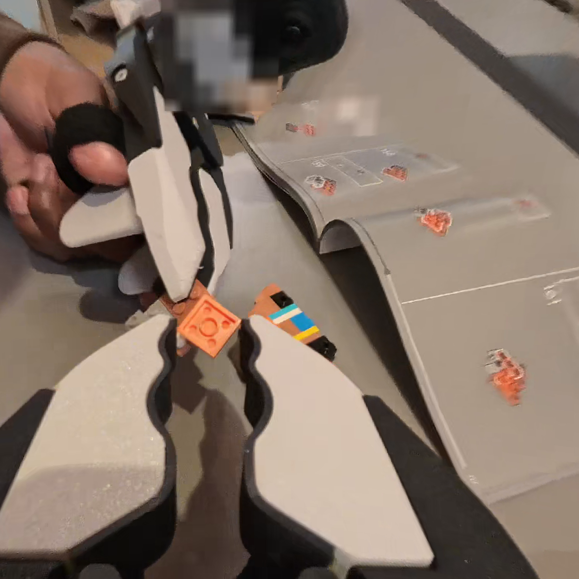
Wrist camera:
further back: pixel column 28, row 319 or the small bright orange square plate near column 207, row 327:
Pixel column 28, row 319
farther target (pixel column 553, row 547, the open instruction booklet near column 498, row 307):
The open instruction booklet near column 498, row 307
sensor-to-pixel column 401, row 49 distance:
54.1 cm
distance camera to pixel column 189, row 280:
15.2 cm
